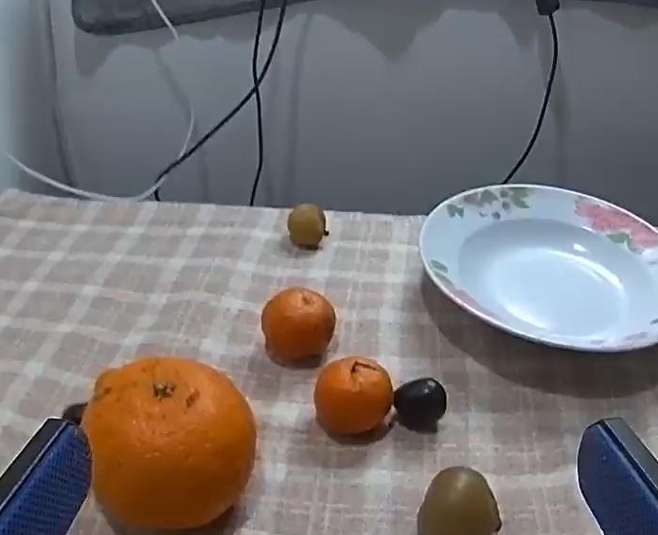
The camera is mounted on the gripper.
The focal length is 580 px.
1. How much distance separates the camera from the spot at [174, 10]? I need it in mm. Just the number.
502
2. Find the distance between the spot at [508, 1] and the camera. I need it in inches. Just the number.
18.8
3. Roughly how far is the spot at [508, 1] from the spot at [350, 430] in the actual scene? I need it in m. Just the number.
0.414
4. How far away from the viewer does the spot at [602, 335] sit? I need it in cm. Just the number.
30.8
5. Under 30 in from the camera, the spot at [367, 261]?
yes
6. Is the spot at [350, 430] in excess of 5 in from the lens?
yes
